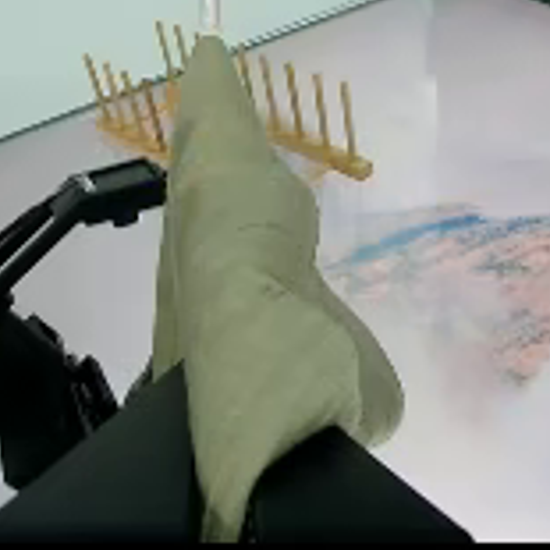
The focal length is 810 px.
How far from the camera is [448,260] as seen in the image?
0.707 m

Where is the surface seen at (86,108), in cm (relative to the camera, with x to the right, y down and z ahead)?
(-24.7, -21.9, 105.7)

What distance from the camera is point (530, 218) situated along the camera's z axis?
2.413 ft

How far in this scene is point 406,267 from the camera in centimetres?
70.8

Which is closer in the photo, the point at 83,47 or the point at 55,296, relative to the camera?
the point at 55,296

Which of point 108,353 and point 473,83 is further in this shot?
point 473,83

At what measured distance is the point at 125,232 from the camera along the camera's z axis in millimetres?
818

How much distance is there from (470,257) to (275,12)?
1.897 ft

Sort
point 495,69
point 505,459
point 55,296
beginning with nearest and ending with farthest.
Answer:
point 505,459, point 55,296, point 495,69

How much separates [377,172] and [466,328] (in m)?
0.245

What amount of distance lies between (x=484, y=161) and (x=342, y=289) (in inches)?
8.91

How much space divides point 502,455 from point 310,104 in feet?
1.789

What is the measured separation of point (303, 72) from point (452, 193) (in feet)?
1.116

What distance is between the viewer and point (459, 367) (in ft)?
2.000

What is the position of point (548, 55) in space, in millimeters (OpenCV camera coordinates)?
(313, -254, 972)

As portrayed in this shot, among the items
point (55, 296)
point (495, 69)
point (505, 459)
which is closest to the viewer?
point (505, 459)

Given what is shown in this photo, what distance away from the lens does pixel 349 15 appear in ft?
3.796

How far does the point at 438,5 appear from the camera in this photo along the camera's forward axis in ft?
3.733

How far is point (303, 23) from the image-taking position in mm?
1157

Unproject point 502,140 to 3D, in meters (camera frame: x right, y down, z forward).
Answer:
(0.228, -0.136, 0.844)

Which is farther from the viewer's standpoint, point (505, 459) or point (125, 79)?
point (125, 79)

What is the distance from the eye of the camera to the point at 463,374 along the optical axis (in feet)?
1.983

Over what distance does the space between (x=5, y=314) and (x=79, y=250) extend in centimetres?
42.8
